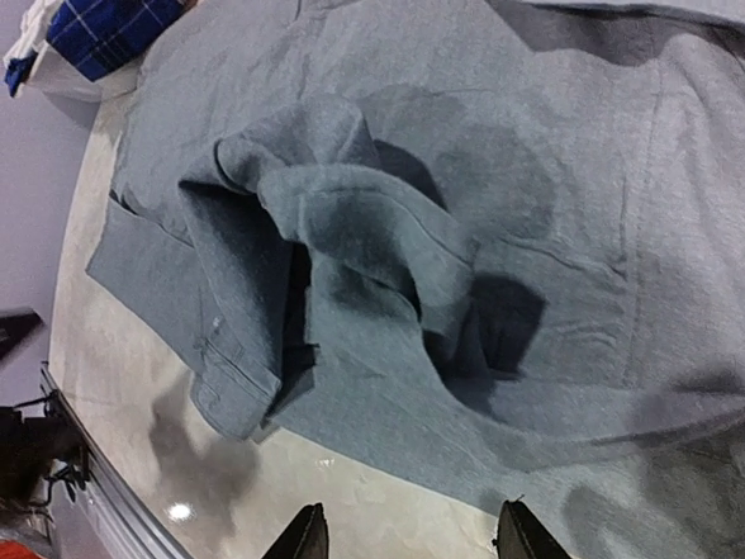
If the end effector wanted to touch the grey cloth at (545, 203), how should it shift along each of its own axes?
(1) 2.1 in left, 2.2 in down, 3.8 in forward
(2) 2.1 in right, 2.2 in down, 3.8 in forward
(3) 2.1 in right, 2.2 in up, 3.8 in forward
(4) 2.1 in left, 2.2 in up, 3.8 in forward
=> (3)
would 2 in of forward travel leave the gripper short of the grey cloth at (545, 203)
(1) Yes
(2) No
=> (1)
